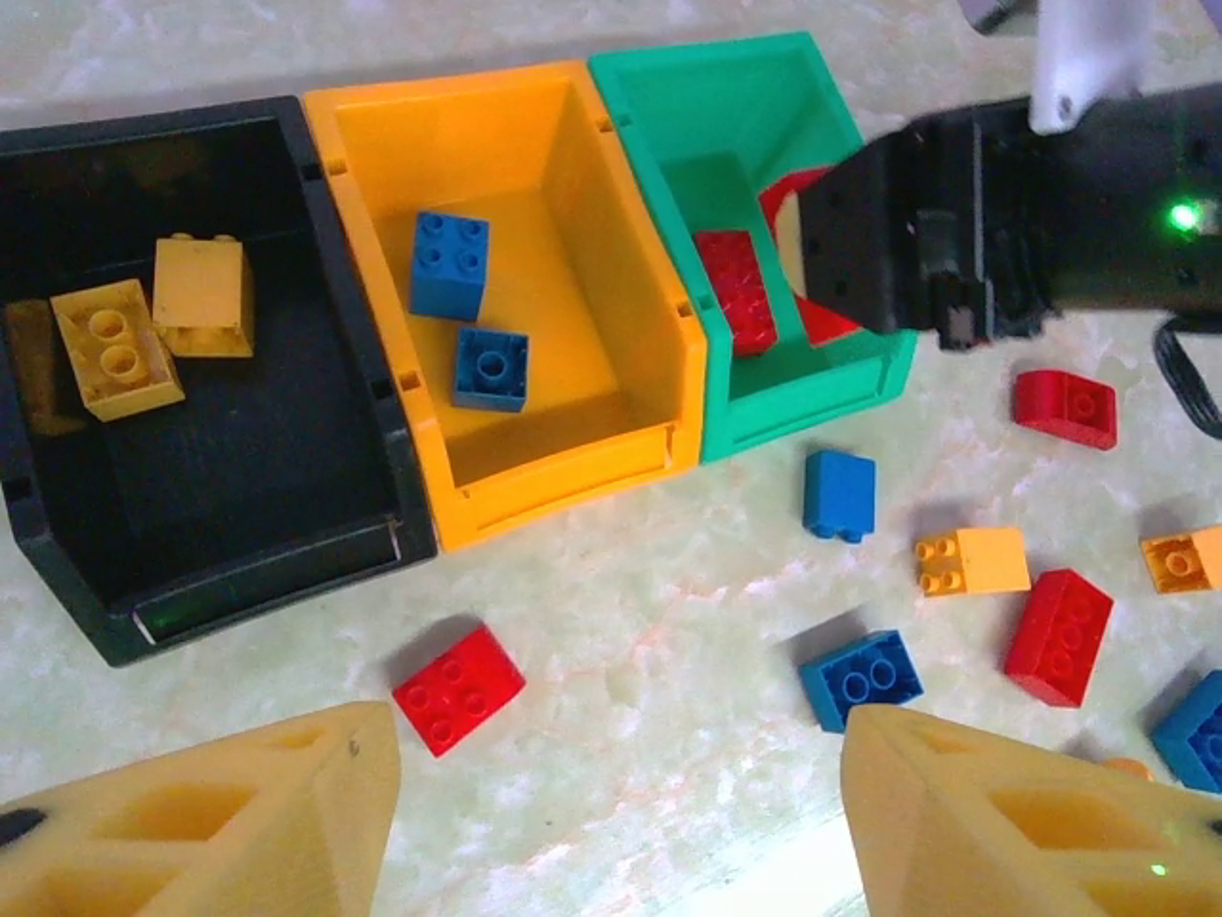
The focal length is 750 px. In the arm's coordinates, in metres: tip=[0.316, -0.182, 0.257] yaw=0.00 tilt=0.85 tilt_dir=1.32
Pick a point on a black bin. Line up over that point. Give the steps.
Black bin: pixel (210, 478)
Spot straight below the gripper: (472, 694)
Error right in the picture ≈ -0.112 m
Error up in the picture ≈ 0.084 m
Picture right, in the arm's axes = (cos(yaw), sin(yaw)) = (cos(0.00), sin(0.00)) = (1.000, 0.000)
Picture up, in the arm's axes = (-sin(yaw), cos(yaw)) = (0.000, 1.000)
Move = error right · picture right + error up · picture up = -0.112 · (1.000, 0.000) + 0.084 · (0.000, 1.000) = (-0.112, 0.084) m
Target = tip + move = (0.316, -0.182) + (-0.112, 0.084) = (0.204, -0.098) m
Distance to move = √((-0.112)² + 0.084²) = 0.140 m
Lined up before moving (within 0.02 m)? 0.140 ≥ 0.02, so no
